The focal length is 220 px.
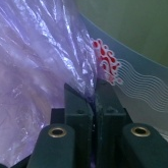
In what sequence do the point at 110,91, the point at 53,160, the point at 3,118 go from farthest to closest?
the point at 3,118 → the point at 110,91 → the point at 53,160

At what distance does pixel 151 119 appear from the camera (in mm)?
109

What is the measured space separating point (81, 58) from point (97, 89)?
1.6 cm

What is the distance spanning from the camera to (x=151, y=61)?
0.091 m

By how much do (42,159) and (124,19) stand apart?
62mm

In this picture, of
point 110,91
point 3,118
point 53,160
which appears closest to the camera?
point 53,160

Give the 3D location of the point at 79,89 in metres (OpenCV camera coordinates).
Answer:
(-0.002, 0.002, 0.094)

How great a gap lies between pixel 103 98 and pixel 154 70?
0.026 meters

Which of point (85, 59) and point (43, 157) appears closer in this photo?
point (43, 157)

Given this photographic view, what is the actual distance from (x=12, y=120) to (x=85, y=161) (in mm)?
112

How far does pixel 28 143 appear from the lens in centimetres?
16.9

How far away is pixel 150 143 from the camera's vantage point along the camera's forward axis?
2.59 inches

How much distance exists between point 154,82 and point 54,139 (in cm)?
5.3

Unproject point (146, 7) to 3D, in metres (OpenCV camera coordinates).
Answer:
(0.022, -0.028, 0.081)

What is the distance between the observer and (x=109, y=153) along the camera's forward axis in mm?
79

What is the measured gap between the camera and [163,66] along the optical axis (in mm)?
90

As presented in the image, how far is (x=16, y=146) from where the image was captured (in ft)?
0.562

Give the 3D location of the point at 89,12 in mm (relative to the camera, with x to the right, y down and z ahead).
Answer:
(2, -34, 104)

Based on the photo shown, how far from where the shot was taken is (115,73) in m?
0.094

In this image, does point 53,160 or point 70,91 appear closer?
point 53,160

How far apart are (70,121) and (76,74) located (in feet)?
0.089

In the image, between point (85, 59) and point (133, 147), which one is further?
point (85, 59)

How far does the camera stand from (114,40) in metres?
0.098
